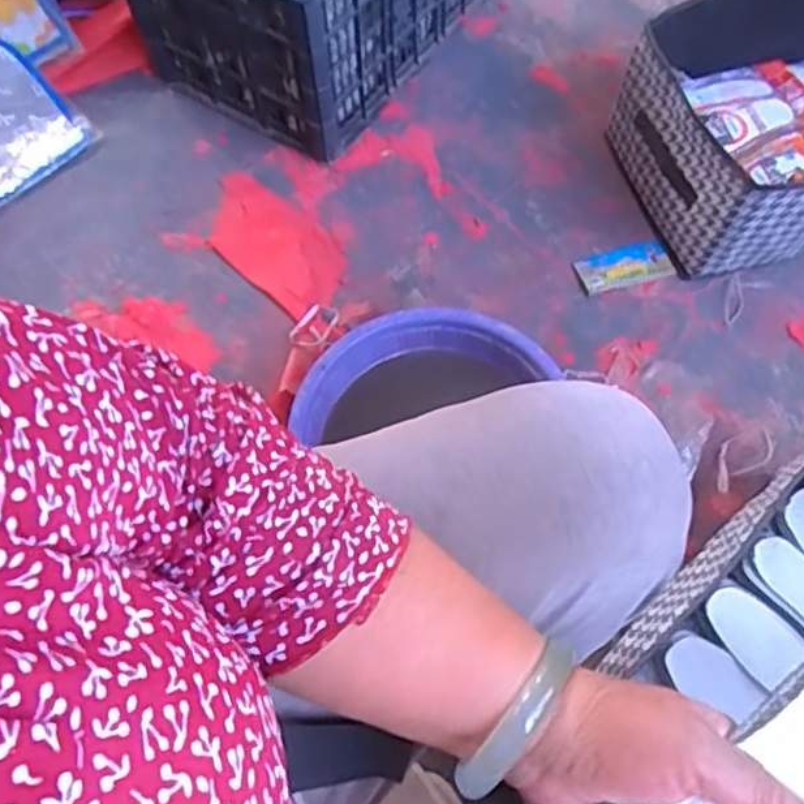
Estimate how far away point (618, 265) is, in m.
0.98
